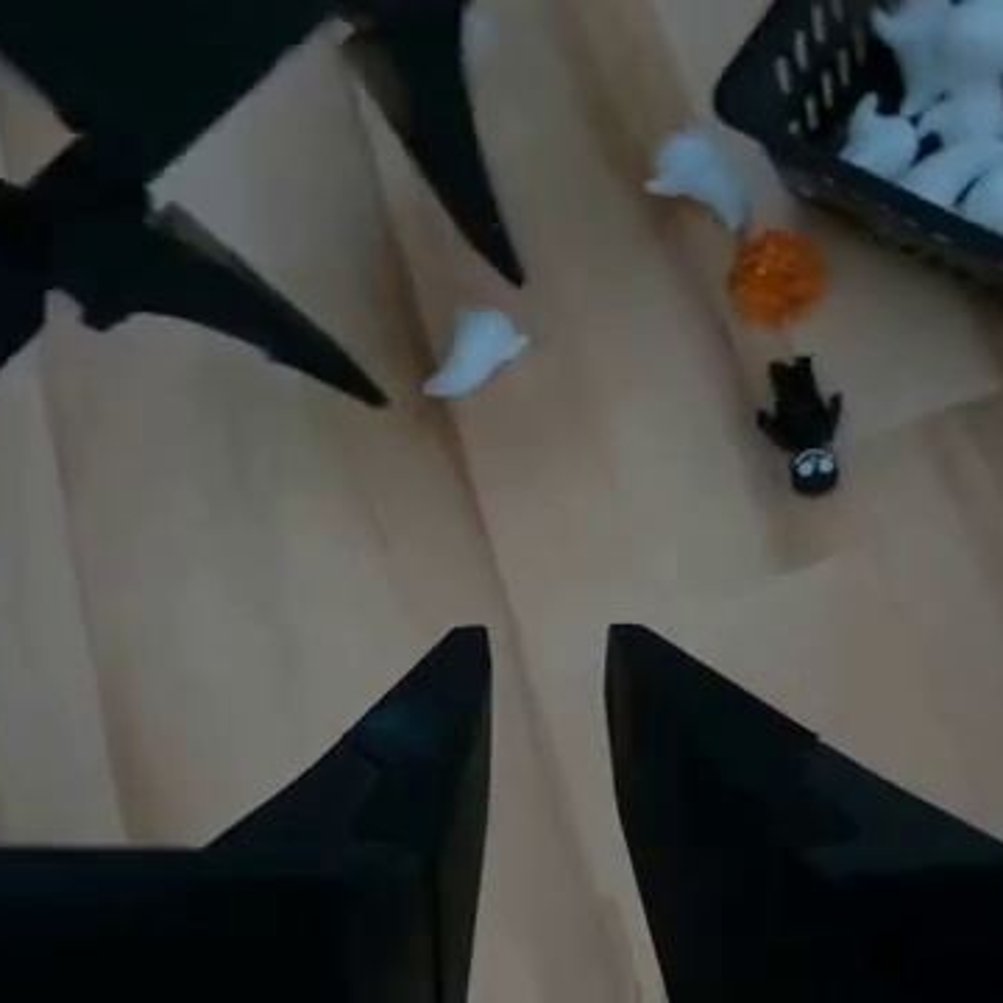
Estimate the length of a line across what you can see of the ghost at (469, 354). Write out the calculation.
Real size ≈ 3.2 cm
Edges: (431, 393), (509, 314)
Size in pixels = √((509 − 431)² + (393 − 314)²) = 111 px
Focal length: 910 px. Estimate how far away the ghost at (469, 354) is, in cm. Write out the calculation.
Distance from the camera = focal length × real size ÷ size in pixels = 910 × 3.2 ÷ 111 = 26.2 cm
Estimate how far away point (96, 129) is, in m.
0.186
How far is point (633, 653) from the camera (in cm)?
9.8
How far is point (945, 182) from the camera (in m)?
0.218
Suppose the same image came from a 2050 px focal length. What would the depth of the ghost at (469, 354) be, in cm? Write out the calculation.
Distance from the camera = focal length × real size ÷ size in pixels = 2050 × 3.2 ÷ 111 = 59.1 cm
